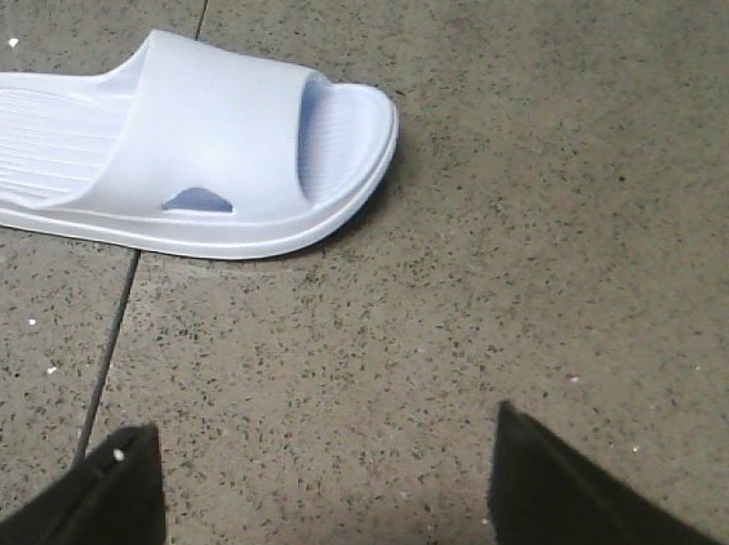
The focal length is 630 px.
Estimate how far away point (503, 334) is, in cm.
28.1
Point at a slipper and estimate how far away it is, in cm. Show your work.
Position in the image: (200, 151)
Endpoints: (132, 246), (169, 34)
Size in the image = sqrt((169 - 132)^2 + (246 - 34)^2) = 215 px
Actual size: about 10.0 cm
Depth = focal length * actual size / size in the image = 630 * 10.0 / 215 = 29.3 cm
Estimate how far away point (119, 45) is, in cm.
38.4
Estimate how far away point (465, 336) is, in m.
0.280
